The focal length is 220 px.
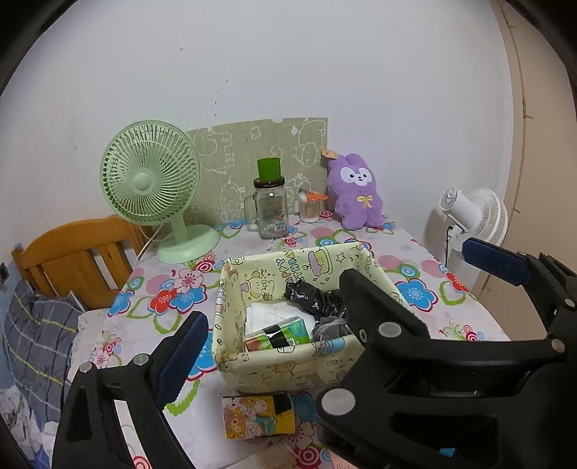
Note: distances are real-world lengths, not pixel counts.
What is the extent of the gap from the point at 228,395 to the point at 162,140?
1.333 ft

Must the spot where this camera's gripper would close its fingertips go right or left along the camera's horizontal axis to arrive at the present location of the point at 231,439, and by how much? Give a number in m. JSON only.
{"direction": "left", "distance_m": 0.060}

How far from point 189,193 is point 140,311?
25.0 cm

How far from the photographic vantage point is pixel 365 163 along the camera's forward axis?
0.62 m

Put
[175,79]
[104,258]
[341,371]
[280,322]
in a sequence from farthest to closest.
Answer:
[104,258], [175,79], [280,322], [341,371]

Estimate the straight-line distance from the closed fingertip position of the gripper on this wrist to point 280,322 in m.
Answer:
0.13

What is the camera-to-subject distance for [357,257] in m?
0.31

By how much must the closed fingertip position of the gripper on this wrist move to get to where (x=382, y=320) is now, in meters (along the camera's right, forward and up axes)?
(0.033, -0.059, 0.011)

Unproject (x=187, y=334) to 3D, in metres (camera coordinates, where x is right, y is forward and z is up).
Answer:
(-0.048, 0.089, -0.038)

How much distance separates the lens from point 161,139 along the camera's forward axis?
0.998 feet

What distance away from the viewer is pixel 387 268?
1.349 feet

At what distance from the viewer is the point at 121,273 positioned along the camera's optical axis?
2.006 ft

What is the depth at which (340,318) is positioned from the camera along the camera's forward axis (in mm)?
278

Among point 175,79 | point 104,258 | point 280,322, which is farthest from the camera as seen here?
point 104,258

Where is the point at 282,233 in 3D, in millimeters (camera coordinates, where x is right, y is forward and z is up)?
(-20, 536, 46)

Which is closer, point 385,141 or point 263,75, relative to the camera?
point 263,75

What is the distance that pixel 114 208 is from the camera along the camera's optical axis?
13.62 inches

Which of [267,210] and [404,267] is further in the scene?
[267,210]

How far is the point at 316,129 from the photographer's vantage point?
55.1 cm

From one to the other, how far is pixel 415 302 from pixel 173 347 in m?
0.36

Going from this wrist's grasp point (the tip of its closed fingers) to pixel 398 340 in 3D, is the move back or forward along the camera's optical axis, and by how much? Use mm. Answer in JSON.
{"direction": "back", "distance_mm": 74}

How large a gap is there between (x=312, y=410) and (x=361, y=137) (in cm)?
66.9

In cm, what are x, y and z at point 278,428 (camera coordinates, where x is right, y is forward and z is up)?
(-1.2, 16.8, -17.4)

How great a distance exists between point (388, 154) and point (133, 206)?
2.342 ft

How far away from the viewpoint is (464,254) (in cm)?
12.4

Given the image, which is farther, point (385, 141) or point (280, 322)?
point (385, 141)

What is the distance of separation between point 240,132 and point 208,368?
1.788ft
